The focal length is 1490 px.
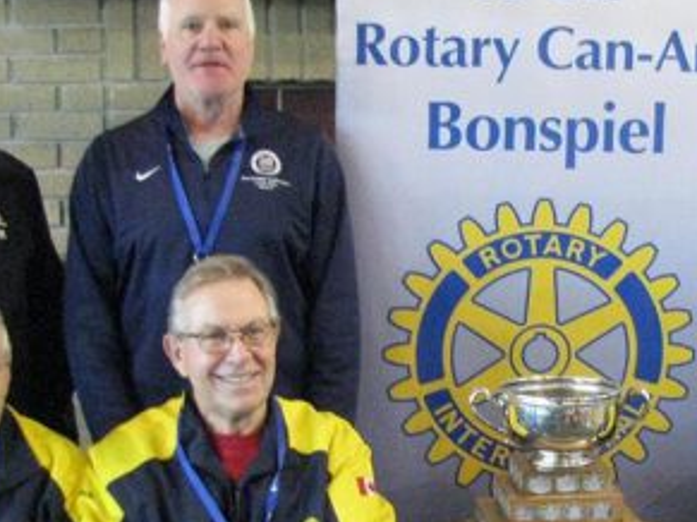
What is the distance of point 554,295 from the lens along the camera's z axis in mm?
2990

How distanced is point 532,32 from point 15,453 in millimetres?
1271

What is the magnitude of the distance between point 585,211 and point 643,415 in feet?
1.42

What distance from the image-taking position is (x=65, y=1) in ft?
12.7

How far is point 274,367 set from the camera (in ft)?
8.35

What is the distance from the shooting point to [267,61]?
12.7 feet

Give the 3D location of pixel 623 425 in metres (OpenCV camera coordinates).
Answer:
(0.56, 0.33, 3.01)

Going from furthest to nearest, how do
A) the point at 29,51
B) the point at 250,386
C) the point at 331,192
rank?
the point at 29,51
the point at 331,192
the point at 250,386

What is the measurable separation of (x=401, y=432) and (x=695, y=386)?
0.61m

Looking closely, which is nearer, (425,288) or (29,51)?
(425,288)

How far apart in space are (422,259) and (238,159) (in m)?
0.42

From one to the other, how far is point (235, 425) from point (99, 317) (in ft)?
1.63

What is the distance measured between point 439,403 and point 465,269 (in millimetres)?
276

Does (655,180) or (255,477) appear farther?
(655,180)

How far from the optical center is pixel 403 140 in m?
2.99

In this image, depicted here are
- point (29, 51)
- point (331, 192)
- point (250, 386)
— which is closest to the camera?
point (250, 386)

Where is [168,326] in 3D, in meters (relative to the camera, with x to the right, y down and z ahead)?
(-0.31, 0.12, 2.65)

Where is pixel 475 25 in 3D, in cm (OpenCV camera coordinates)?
(25, -46, 296)

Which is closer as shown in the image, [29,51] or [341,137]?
[341,137]

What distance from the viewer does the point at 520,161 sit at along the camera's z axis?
2.99 metres

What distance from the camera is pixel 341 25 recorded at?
9.70 ft

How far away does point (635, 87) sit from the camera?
2.98m

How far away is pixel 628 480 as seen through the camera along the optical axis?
3021mm
